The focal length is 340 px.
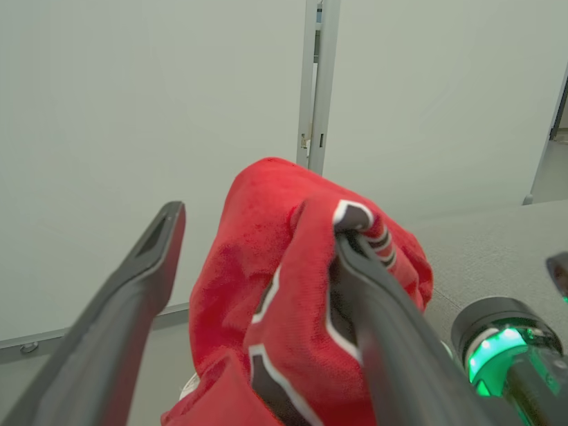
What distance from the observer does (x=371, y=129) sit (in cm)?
92.1

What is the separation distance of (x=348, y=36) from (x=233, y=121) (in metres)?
0.338

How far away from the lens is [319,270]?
89mm

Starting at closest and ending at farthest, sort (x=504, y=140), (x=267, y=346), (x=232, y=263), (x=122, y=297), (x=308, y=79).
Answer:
1. (x=122, y=297)
2. (x=267, y=346)
3. (x=232, y=263)
4. (x=308, y=79)
5. (x=504, y=140)

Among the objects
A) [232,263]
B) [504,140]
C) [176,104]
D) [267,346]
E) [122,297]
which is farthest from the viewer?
[504,140]

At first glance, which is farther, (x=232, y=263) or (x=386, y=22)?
(x=386, y=22)

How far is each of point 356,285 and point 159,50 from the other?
679 millimetres

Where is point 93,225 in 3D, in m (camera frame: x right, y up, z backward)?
(-0.402, -0.027, -0.680)

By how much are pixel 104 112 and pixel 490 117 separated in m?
1.114

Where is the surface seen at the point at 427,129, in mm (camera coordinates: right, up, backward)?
(410, 241, -1013)

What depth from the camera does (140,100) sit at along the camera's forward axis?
63.5 centimetres

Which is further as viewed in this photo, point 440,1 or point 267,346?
point 440,1

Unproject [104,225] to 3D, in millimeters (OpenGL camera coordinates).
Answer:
(-385, -27, -691)

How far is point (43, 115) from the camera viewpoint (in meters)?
0.564

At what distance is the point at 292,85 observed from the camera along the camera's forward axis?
2.542 ft

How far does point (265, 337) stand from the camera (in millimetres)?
95

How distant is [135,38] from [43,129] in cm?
24.4

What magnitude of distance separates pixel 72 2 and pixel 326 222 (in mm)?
677

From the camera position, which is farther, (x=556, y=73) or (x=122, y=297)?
(x=556, y=73)

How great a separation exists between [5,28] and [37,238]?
0.393 metres

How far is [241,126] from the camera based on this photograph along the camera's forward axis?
2.476ft

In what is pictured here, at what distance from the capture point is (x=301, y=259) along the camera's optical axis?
9.1 cm

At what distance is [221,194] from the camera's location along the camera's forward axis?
783 mm
